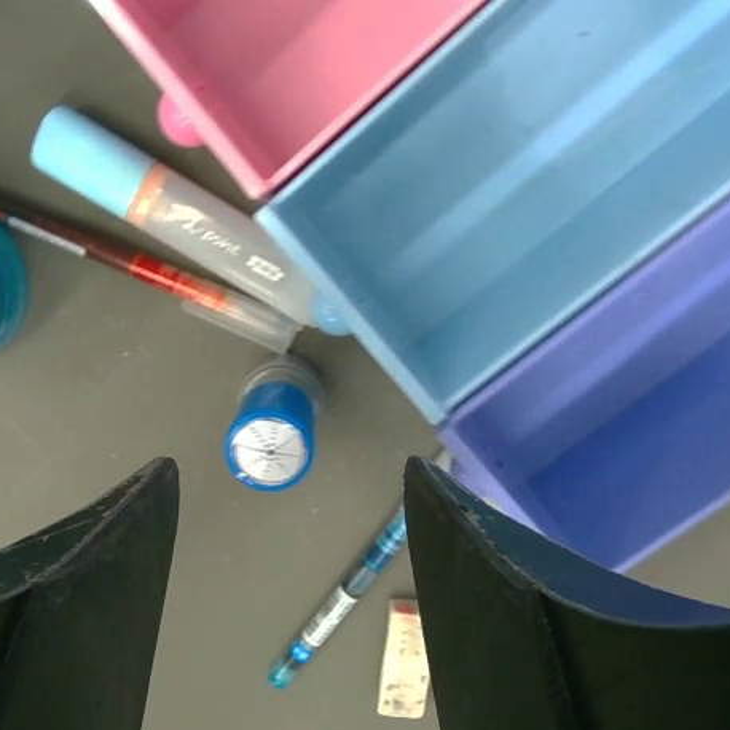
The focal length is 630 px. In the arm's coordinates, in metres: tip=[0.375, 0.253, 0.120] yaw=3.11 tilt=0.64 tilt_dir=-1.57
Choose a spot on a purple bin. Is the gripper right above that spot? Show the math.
Purple bin: at (668, 397)
Going straight down, the gripper lands at: (295, 423)
Error right in the picture: about 0.138 m
Error up in the picture: about -0.002 m
Picture right, in the arm's axes = (cos(yaw), sin(yaw)) = (cos(3.11), sin(3.11)) = (-1.000, 0.032)
Picture up, in the arm's axes = (-sin(yaw), cos(yaw)) = (-0.032, -1.000)
Move = error right * picture right + error up * picture up = 0.138 * (-1.000, 0.032) + (-0.002) * (-0.032, -1.000) = (-0.138, 0.006) m
Target = tip + move = (0.375, 0.253) + (-0.138, 0.006) = (0.237, 0.259) m
Length of the move = sqrt((-0.138)^2 + 0.006^2) = 0.138 m
Lined up (within 0.02 m)? 0.138 >= 0.02, so no
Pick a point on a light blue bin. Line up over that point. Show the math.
Light blue bin: at (569, 131)
Going straight down, the gripper lands at: (295, 423)
Error right in the picture: about 0.094 m
Error up in the picture: about 0.093 m
Picture right, in the arm's axes = (cos(yaw), sin(yaw)) = (cos(3.11), sin(3.11)) = (-1.000, 0.032)
Picture up, in the arm's axes = (-sin(yaw), cos(yaw)) = (-0.032, -1.000)
Move = error right * picture right + error up * picture up = 0.094 * (-1.000, 0.032) + 0.093 * (-0.032, -1.000) = (-0.097, -0.090) m
Target = tip + move = (0.375, 0.253) + (-0.097, -0.090) = (0.278, 0.163) m
Length of the move = sqrt((-0.097)^2 + (-0.090)^2) = 0.132 m
Lined up already (within 0.02 m)? 0.132 >= 0.02, so no
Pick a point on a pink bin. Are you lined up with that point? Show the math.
Pink bin: at (268, 78)
Going straight down, the gripper lands at: (295, 423)
Error right in the picture: about -0.012 m
Error up in the picture: about 0.109 m
Picture right, in the arm's axes = (cos(yaw), sin(yaw)) = (cos(3.11), sin(3.11)) = (-1.000, 0.032)
Picture up, in the arm's axes = (-sin(yaw), cos(yaw)) = (-0.032, -1.000)
Move = error right * picture right + error up * picture up = -0.012 * (-1.000, 0.032) + 0.109 * (-0.032, -1.000) = (0.009, -0.109) m
Target = tip + move = (0.375, 0.253) + (0.009, -0.109) = (0.384, 0.144) m
Length of the move = sqrt(0.009^2 + (-0.109)^2) = 0.109 m
Lined up (within 0.02 m)? 0.109 >= 0.02, so no
